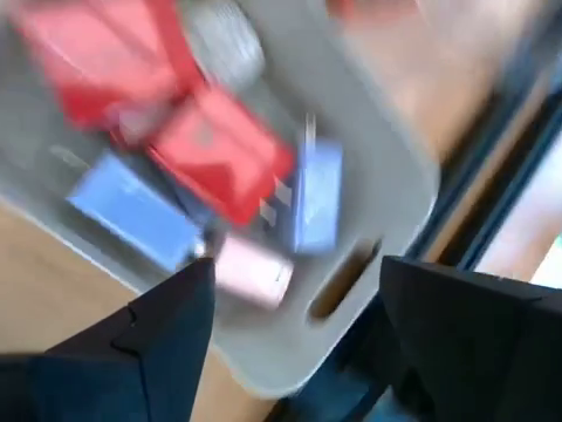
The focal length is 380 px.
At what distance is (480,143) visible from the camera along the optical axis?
297mm

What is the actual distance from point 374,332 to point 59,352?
0.21m

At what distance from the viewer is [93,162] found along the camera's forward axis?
0.19m

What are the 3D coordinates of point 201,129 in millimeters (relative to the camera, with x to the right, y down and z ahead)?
(-34, -35, 160)

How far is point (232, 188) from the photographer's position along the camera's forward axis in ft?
0.56

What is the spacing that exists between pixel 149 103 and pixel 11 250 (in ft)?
0.35

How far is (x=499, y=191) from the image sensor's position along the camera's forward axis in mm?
307

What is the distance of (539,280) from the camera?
0.37 m

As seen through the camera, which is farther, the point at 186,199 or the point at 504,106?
the point at 504,106

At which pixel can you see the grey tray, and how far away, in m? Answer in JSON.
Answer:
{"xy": [386, 152], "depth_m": 0.203}

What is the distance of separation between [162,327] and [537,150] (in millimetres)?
351

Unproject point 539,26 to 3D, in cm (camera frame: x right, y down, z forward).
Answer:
(20.6, -14.7, 30.7)

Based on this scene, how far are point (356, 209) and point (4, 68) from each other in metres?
0.19

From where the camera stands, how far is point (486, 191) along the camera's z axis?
304mm

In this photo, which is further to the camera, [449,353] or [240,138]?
[240,138]

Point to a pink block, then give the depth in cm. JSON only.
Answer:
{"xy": [251, 272], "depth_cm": 19.5}

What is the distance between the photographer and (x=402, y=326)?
9.7 centimetres

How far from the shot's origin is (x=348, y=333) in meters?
0.25

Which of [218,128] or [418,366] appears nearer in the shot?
[418,366]
